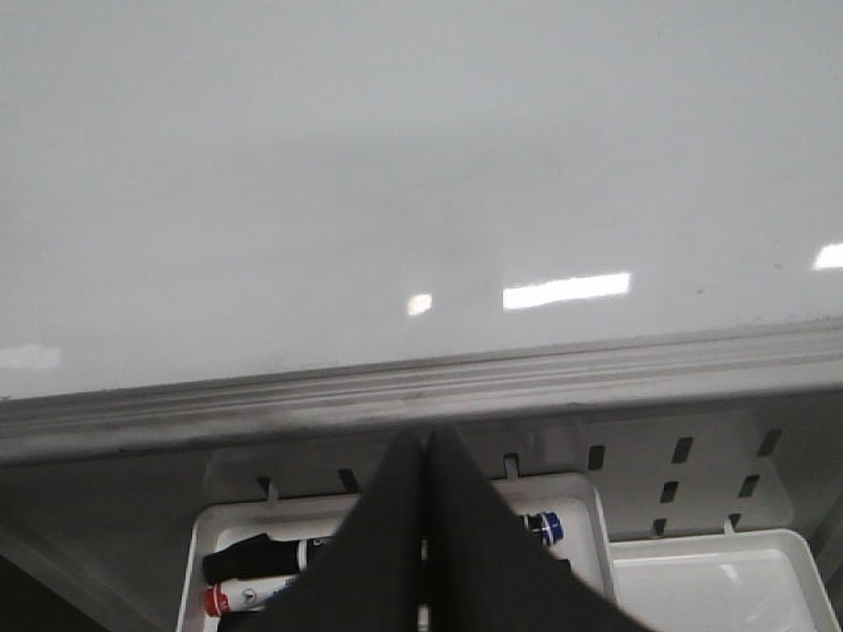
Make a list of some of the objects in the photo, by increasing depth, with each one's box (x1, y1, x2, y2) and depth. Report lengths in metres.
red and white marker: [203, 577, 295, 618], 0.307 m
white plastic tray: [177, 474, 615, 632], 0.319 m
white plastic tray: [611, 529, 840, 632], 0.356 m

